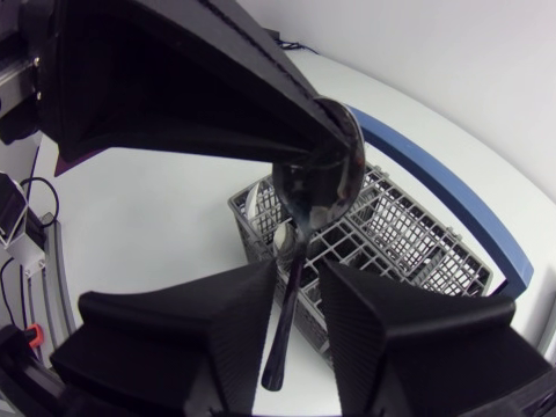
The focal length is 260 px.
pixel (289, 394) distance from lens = 0.23 m.
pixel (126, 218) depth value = 0.38 m.
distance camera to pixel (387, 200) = 0.24 m.
